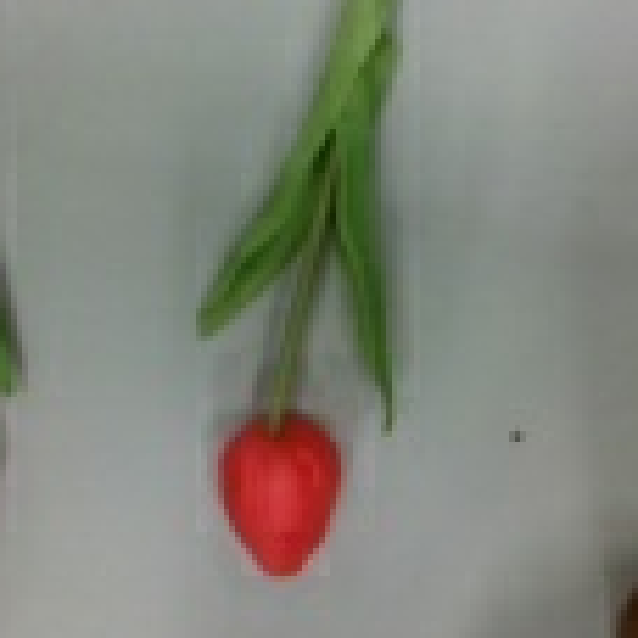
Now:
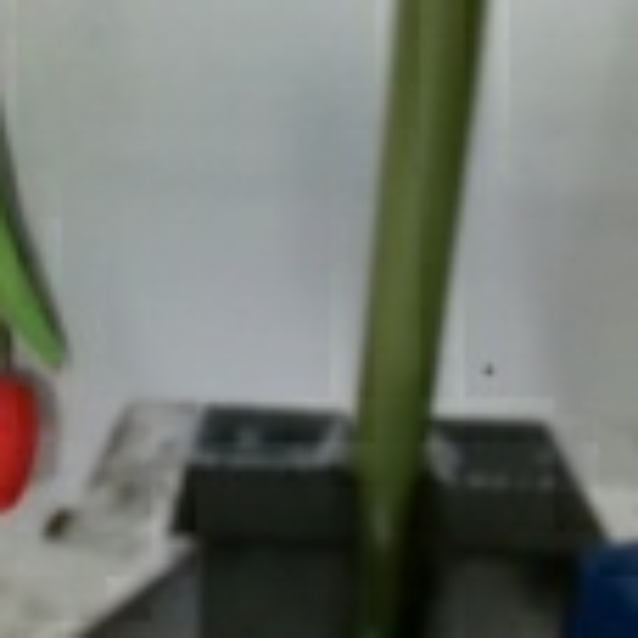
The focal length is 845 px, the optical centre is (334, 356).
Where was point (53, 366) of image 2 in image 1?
[2, 389]
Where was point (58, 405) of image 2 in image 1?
[4, 436]
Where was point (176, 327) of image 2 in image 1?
[158, 355]
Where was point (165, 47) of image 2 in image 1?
[183, 23]
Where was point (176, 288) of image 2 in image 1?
[164, 309]
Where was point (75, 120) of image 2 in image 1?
[63, 98]
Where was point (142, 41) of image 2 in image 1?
[157, 13]
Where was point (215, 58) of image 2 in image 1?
[243, 43]
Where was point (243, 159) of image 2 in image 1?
[262, 165]
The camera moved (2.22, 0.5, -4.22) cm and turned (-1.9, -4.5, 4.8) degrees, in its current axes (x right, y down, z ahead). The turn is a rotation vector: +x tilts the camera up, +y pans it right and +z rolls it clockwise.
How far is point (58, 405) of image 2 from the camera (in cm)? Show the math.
Match in image 1: (4, 436)
Lens distortion: small
Without the rotation = (4, 436) rotated by (1.9, 4.5, -4.8) degrees = (86, 430)
Parallax in x = 86 - 58 = 28 px
Pixels from centre = 86 - 334 = -248 px
Depth = (focal length * move right - pixels from centre * move ahead) / parallax = (845 * 2.22 - (-248) * (-4.22)) / 28 = (1875.9 - 1046.56) / 28 = 829.34 / 28 = 29.6 cm
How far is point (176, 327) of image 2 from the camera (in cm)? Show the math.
Match in image 1: (158, 355)
Lens distortion: small
Without the rotation = (158, 355) rotated by (1.9, 4.5, -4.8) degrees = (226, 339)
Parallax in x = 226 - 176 = 50 px
Pixels from centre = 226 - 334 = -108 px
Depth = (focal length * move right - pixels from centre * move ahead) / parallax = (845 * 2.22 - (-108) * (-4.22)) / 50 = (1875.9 - 455.76) / 50 = 1420.14 / 50 = 28.4 cm
